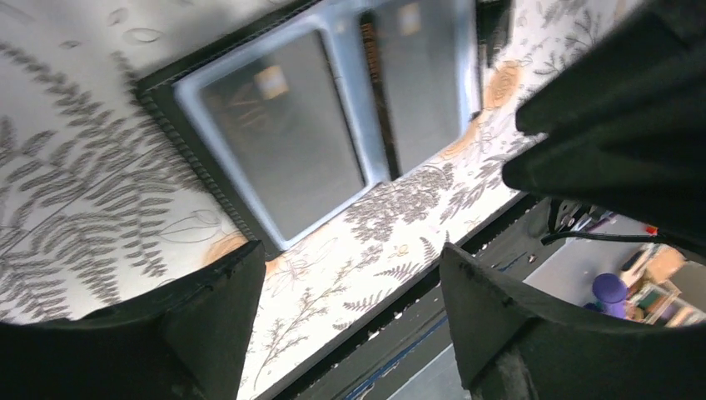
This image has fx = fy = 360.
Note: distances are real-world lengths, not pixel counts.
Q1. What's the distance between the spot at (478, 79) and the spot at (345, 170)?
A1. That's roughly 3.8 inches.

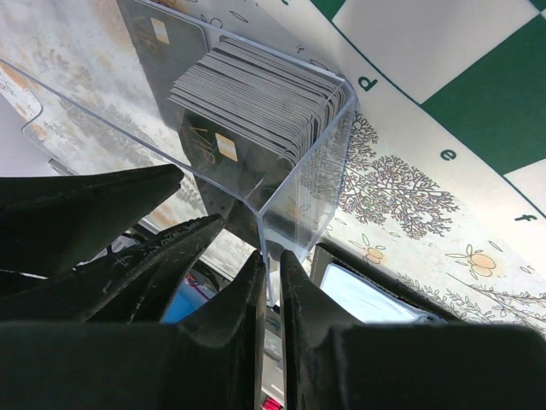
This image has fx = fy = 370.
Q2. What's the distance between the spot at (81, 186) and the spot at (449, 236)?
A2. That's roughly 6.0 inches.

